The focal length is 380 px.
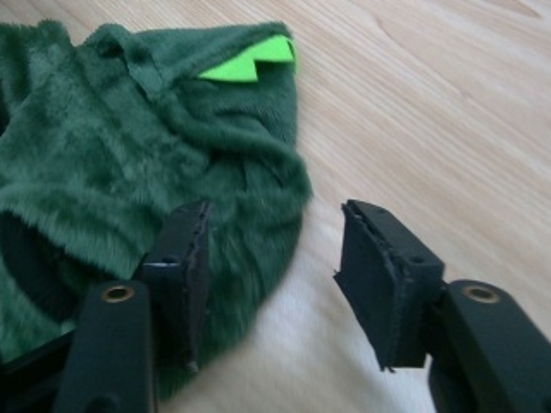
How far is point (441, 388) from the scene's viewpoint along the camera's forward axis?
68 mm

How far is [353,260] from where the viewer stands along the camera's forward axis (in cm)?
9.5

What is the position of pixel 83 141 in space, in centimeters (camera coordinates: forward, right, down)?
(12.3, -6.6, -2.2)

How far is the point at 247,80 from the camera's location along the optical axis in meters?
0.15

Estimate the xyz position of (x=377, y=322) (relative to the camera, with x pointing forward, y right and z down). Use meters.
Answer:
(0.083, 0.022, 0.025)

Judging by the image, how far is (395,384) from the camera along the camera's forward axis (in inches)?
4.73

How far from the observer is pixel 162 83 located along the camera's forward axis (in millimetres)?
148

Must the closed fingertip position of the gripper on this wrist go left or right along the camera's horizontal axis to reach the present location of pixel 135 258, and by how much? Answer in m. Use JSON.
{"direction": "left", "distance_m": 0.037}

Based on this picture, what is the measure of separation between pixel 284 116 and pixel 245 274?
7.3 cm

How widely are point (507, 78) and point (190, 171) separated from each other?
0.14 m

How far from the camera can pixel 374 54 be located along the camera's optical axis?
7.00 inches

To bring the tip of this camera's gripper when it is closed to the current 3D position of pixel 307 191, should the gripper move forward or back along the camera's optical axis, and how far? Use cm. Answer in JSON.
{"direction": "forward", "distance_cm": 1.8}

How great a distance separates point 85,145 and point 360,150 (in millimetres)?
105

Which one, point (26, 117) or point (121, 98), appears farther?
point (121, 98)

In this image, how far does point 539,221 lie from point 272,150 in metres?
0.10

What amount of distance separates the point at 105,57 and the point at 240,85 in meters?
0.06

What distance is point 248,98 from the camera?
0.487ft

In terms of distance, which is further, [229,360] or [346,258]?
[229,360]

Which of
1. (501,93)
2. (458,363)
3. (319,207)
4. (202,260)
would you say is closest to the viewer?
(458,363)

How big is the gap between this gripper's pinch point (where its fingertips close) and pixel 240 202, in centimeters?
1.3

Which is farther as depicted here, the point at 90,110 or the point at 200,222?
the point at 90,110

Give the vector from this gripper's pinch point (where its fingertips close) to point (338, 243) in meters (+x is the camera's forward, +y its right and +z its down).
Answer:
(0.027, 0.023, 0.007)

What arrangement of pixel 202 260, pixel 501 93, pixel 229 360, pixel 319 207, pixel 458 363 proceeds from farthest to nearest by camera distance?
pixel 501 93 → pixel 319 207 → pixel 229 360 → pixel 202 260 → pixel 458 363

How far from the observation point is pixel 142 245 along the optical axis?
3.95 inches

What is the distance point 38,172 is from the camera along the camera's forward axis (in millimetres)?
120

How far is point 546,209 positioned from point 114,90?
0.571 feet

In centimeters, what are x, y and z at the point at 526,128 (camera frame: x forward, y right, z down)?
(16.0, 10.2, -3.2)
